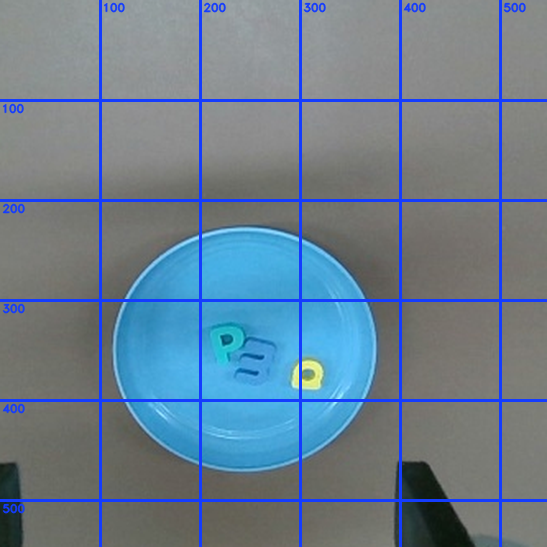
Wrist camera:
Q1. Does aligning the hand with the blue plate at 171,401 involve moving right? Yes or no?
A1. No.

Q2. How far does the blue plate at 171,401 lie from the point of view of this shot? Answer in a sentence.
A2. The distance between the camera and the blue plate at 171,401 comes out to 0.501 m.

